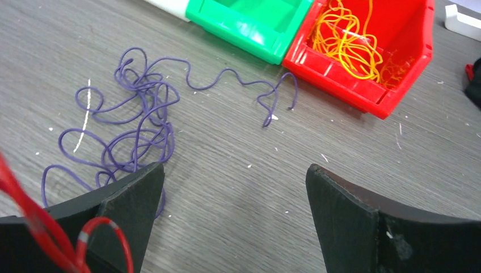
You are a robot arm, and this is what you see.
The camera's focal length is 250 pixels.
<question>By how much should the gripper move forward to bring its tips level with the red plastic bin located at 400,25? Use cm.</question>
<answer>Approximately 23.1 centimetres.</answer>
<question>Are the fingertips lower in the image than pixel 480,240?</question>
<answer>No.</answer>
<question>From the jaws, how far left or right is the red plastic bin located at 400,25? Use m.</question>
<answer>Just about 0.214 metres to the right.</answer>
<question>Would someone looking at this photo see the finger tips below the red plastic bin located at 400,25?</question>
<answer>Yes.</answer>
